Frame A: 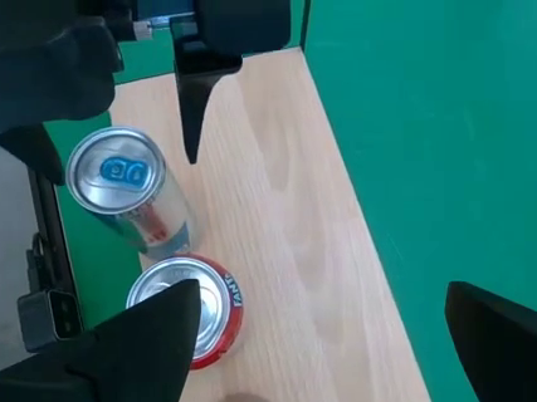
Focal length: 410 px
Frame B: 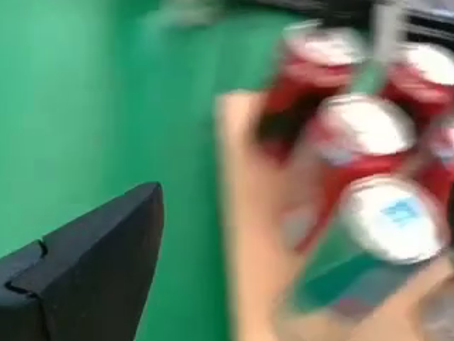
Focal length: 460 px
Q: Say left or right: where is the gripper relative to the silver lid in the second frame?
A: left
